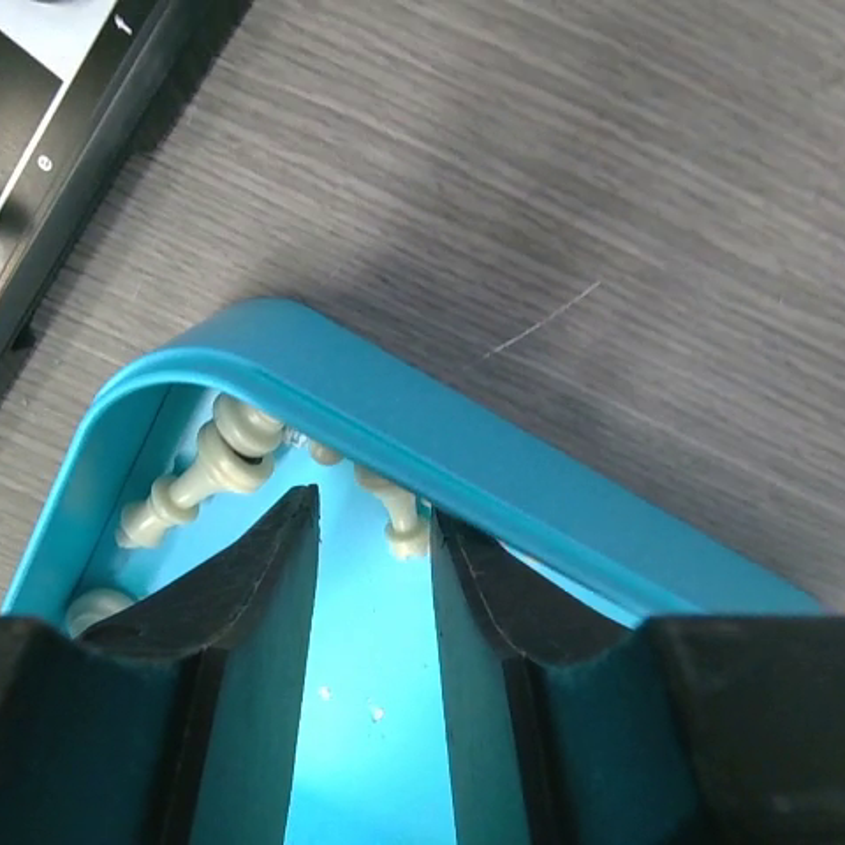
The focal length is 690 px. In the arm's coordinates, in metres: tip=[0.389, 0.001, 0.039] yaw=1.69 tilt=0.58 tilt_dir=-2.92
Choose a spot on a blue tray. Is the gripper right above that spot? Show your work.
Blue tray: pixel (372, 757)
Going straight down, the gripper lands at: (375, 485)
Gap right in the picture ≈ -0.001 m
Gap up in the picture ≈ -0.092 m
Picture right, in the arm's axes = (cos(yaw), sin(yaw)) = (cos(1.69), sin(1.69)) = (-0.119, 0.993)
Picture up, in the arm's axes = (-sin(yaw), cos(yaw)) = (-0.993, -0.119)
Move = gap right × picture right + gap up × picture up = -0.001 × (-0.119, 0.993) + (-0.092) × (-0.993, -0.119) = (0.091, 0.010) m
Goal = tip + move = (0.389, 0.001) + (0.091, 0.010) = (0.480, 0.011) m
Distance to move = √(0.091² + 0.010²) = 0.092 m
Lined up (within 0.02 m)? 0.092 ≥ 0.02, so no
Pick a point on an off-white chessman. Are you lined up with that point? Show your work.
Off-white chessman: pixel (238, 440)
Going straight down, the gripper lands at: (375, 485)
Gap right in the picture ≈ -0.029 m
Gap up in the picture ≈ 0.013 m
Picture right, in the arm's axes = (cos(yaw), sin(yaw)) = (cos(1.69), sin(1.69)) = (-0.119, 0.993)
Picture up, in the arm's axes = (-sin(yaw), cos(yaw)) = (-0.993, -0.119)
Move = gap right × picture right + gap up × picture up = -0.029 × (-0.119, 0.993) + 0.013 × (-0.993, -0.119) = (-0.009, -0.030) m
Goal = tip + move = (0.389, 0.001) + (-0.009, -0.030) = (0.380, -0.029) m
Distance to move = √((-0.009)² + (-0.030)²) = 0.031 m
Lined up (within 0.02 m)? 0.031 ≥ 0.02, so no
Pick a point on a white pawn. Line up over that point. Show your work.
White pawn: pixel (407, 532)
Going straight down, the gripper lands at: (375, 485)
Gap right in the picture ≈ 0.008 m
Gap up in the picture ≈ -0.013 m
Picture right, in the arm's axes = (cos(yaw), sin(yaw)) = (cos(1.69), sin(1.69)) = (-0.119, 0.993)
Picture up, in the arm's axes = (-sin(yaw), cos(yaw)) = (-0.993, -0.119)
Move = gap right × picture right + gap up × picture up = 0.008 × (-0.119, 0.993) + (-0.013) × (-0.993, -0.119) = (0.012, 0.009) m
Goal = tip + move = (0.389, 0.001) + (0.012, 0.009) = (0.401, 0.010) m
Distance to move = √(0.012² + 0.009²) = 0.015 m
Lined up already (within 0.02 m)? 0.015 < 0.02, so yes
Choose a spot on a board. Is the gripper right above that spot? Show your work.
Board: pixel (4, 110)
Going straight down, the gripper lands at: (375, 485)
Gap right in the picture ≈ -0.074 m
Gap up in the picture ≈ 0.079 m
Picture right, in the arm's axes = (cos(yaw), sin(yaw)) = (cos(1.69), sin(1.69)) = (-0.119, 0.993)
Picture up, in the arm's axes = (-sin(yaw), cos(yaw)) = (-0.993, -0.119)
Move = gap right × picture right + gap up × picture up = -0.074 × (-0.119, 0.993) + 0.079 × (-0.993, -0.119) = (-0.070, -0.083) m
Goal = tip + move = (0.389, 0.001) + (-0.070, -0.083) = (0.319, -0.082) m
Distance to move = √((-0.070)² + (-0.083)²) = 0.109 m
Lined up (within 0.02 m)? 0.109 ≥ 0.02, so no
